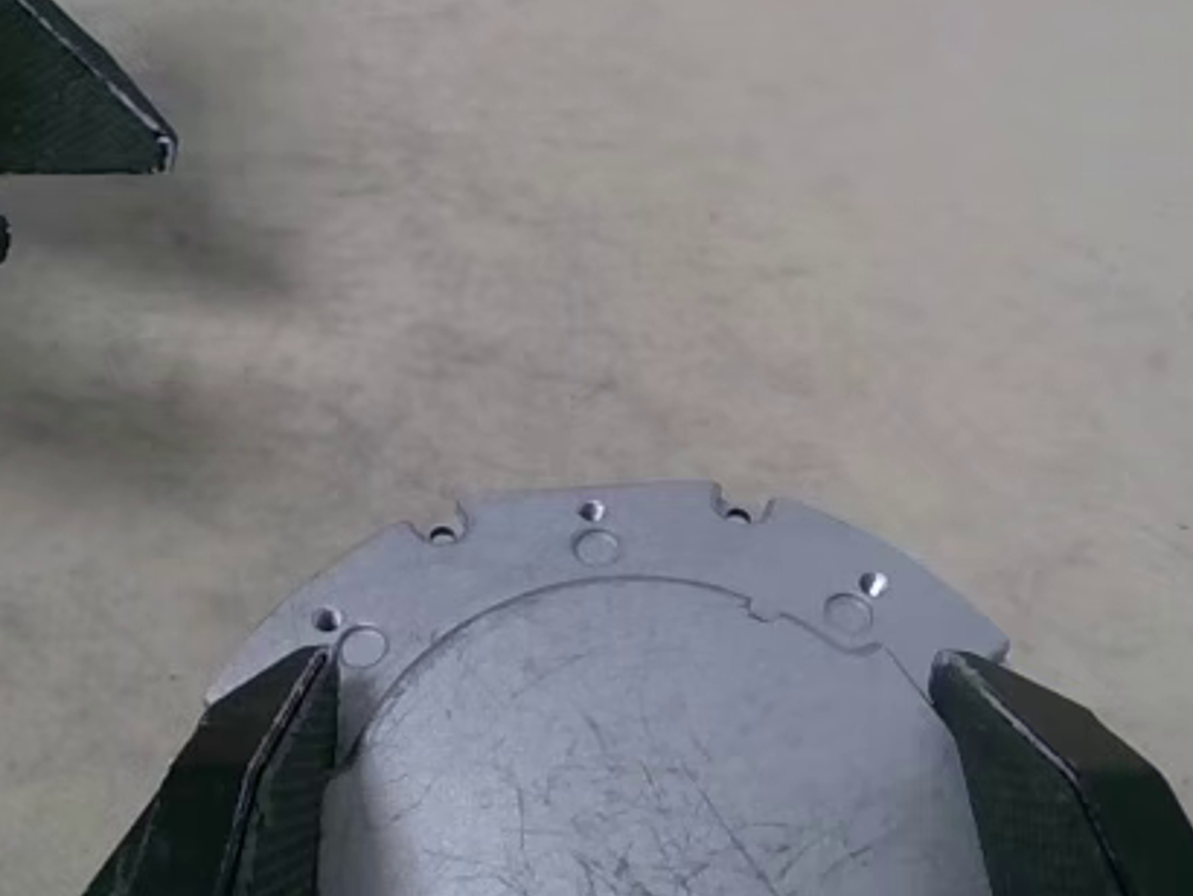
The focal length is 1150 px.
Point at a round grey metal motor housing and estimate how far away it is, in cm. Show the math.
Pixel: (656, 894)
Edge pixels: (322, 886), (976, 843)
Span in the image = √((976 - 322)² + (886 - 843)²) = 655 px
Actual span ≈ 5.2 cm
Distance from the camera = focal length × actual span / span in the image = 1150 × 5.2 / 655 = 9.1 cm
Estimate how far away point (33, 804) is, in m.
0.12
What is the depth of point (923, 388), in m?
0.16
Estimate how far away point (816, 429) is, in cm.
15.9
